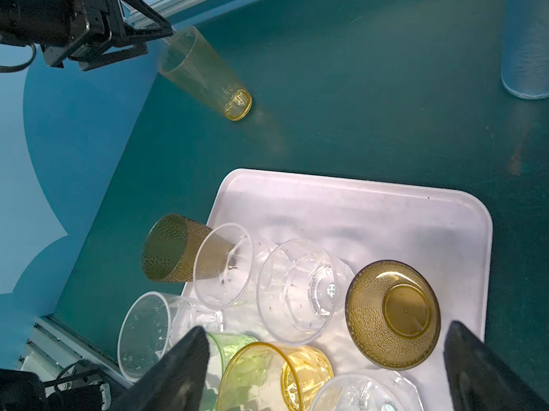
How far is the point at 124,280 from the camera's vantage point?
1.851 ft

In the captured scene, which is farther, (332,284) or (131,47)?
(131,47)

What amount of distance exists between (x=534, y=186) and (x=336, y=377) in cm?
24.7

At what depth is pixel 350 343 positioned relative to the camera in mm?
288

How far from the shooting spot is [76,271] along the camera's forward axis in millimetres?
673

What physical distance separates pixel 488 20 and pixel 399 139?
18.5 cm

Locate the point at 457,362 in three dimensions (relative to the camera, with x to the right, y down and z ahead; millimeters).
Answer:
(60, 48, 81)

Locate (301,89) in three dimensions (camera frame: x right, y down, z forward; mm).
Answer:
(49, -187, 443)

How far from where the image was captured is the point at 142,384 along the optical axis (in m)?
0.077

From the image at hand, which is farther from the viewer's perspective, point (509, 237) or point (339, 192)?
point (339, 192)

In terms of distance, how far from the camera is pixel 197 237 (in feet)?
1.157

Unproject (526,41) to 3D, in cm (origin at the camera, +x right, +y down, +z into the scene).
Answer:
(22.5, -13.8, 19.6)

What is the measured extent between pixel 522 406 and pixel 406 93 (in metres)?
0.353

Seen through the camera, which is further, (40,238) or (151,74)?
(151,74)

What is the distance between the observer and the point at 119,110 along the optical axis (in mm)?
731

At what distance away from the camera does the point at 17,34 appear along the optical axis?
0.920 feet

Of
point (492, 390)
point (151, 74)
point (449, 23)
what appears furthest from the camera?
point (151, 74)

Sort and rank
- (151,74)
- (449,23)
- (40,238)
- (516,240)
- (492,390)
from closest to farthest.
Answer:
(492,390), (516,240), (449,23), (40,238), (151,74)

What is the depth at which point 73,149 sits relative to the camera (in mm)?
681

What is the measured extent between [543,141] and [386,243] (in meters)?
0.188

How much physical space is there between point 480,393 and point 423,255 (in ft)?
0.721

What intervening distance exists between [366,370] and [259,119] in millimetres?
386

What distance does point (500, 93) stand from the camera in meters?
0.259
